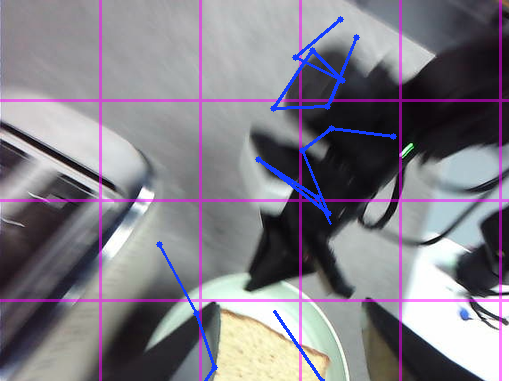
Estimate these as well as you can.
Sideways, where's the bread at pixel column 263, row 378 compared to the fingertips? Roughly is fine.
Left: 28 mm.
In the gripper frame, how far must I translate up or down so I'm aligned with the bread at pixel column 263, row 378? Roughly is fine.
Down: 209 mm.
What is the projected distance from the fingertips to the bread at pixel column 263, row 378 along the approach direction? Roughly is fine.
~200 mm.
